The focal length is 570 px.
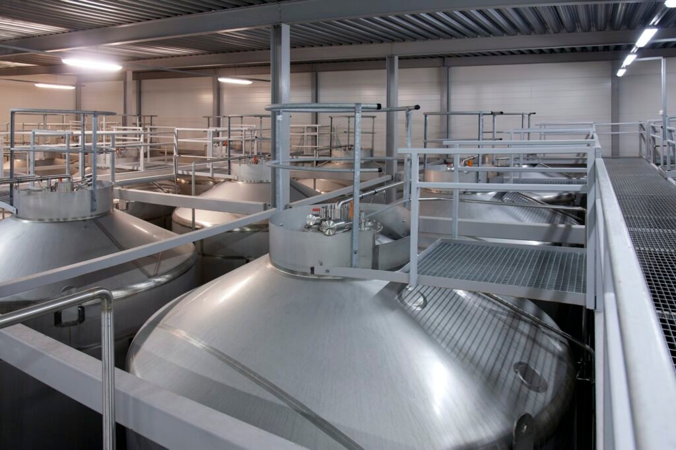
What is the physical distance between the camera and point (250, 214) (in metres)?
5.32

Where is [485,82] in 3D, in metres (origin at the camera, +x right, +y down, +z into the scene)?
(3.51, -3.38, 13.45)

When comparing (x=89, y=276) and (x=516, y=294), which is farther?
(x=89, y=276)

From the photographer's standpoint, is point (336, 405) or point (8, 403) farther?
point (8, 403)

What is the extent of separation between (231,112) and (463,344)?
1490 cm

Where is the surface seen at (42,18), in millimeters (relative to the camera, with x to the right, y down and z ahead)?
(-3959, -2774, 7582)

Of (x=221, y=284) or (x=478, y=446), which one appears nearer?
(x=478, y=446)

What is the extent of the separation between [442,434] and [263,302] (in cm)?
117

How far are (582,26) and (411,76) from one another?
583 cm

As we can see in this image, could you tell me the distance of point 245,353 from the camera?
2.60m

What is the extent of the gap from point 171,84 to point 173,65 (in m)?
5.48

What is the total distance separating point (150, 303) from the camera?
4.13m

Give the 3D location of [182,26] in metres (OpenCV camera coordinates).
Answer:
(-1.93, -2.47, 7.03)

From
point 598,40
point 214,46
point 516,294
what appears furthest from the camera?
point 214,46

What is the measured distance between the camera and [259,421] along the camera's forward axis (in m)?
2.27

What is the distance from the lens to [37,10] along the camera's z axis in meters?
7.10

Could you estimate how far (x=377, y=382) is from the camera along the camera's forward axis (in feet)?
7.82

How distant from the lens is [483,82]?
13461 millimetres

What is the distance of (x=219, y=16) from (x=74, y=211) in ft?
10.9

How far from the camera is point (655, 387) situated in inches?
20.8

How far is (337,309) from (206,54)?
1042cm

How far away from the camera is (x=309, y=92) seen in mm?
15547

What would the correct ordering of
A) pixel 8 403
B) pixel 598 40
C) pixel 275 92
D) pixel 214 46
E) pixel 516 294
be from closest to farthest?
1. pixel 516 294
2. pixel 8 403
3. pixel 275 92
4. pixel 598 40
5. pixel 214 46
